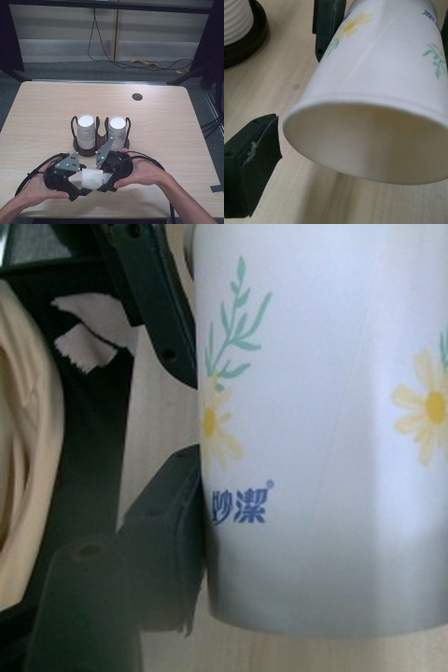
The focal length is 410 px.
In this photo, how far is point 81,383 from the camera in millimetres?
285

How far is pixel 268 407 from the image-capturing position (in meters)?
0.062

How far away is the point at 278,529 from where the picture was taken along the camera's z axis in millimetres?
62

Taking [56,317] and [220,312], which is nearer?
[220,312]

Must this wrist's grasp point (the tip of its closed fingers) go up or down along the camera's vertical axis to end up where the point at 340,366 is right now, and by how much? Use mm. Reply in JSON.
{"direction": "up", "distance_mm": 18}

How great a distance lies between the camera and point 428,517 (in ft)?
0.196

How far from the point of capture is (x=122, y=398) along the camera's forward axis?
0.943 ft

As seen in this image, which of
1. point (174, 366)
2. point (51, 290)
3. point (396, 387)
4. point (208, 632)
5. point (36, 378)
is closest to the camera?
point (396, 387)

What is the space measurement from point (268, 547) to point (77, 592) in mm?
27

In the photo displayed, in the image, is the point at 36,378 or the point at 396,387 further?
the point at 36,378

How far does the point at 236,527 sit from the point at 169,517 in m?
0.011

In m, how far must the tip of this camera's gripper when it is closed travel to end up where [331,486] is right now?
0.051

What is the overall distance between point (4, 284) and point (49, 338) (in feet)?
0.190

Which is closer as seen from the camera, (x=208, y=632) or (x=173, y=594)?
(x=173, y=594)

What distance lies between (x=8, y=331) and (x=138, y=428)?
0.142m

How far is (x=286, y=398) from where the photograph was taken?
6.0 centimetres

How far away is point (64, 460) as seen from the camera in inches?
10.42

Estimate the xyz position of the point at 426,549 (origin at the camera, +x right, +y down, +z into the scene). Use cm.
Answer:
(3.2, 1.6, 6.0)

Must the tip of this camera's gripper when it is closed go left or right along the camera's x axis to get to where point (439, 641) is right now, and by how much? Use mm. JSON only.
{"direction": "right", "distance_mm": 51}

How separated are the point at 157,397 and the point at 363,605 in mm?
141

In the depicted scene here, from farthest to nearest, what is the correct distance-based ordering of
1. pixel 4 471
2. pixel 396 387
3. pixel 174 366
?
pixel 4 471
pixel 174 366
pixel 396 387

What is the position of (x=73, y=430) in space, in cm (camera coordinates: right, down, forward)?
(-9.3, -1.1, 27.3)

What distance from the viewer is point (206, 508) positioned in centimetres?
7.4

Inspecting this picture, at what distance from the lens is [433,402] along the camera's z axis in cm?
6.0

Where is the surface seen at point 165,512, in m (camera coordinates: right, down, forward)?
(-0.009, 0.010, 0.064)

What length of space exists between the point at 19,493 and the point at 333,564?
0.221m

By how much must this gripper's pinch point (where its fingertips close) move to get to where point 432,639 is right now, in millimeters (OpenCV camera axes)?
(49, 64, 28)
